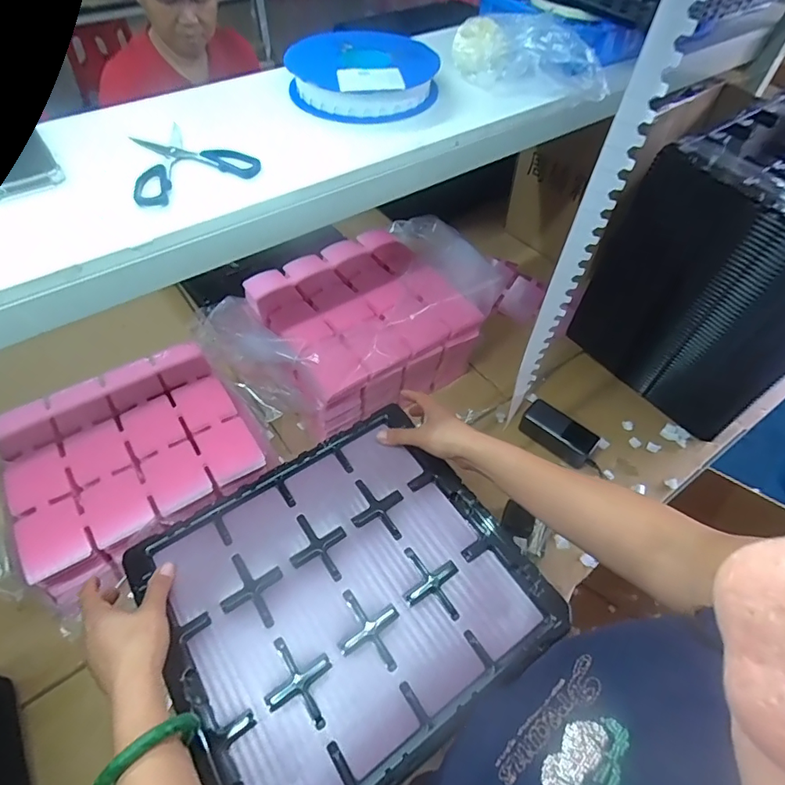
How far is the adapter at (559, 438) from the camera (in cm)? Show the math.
Opposite edges: (524, 412), (591, 456)
Physical size parallel to the image plane ≈ 14.3 cm
Apparent size = √((591 - 524)² + (456 - 412)²) = 80 px
Focal length ≈ 480 px
Distance = focal length · physical size / apparent size = 480 · 14.3 / 80 = 85.8 cm
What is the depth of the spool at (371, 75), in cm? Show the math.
Opposite edges: (283, 63), (440, 63)
Physical size parallel to the image plane ≈ 21.0 cm
Apparent size = 440 - 283 = 157 px
Distance = focal length · physical size / apparent size = 480 · 21.0 / 157 = 64.2 cm
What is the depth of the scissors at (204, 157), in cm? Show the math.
Opposite edges: (133, 199), (260, 160)
Physical size parallel to the image plane ≈ 14.9 cm
Apparent size = √((260 - 133)² + (199 - 160)²) = 133 px
Distance = focal length · physical size / apparent size = 480 · 14.9 / 133 = 53.8 cm
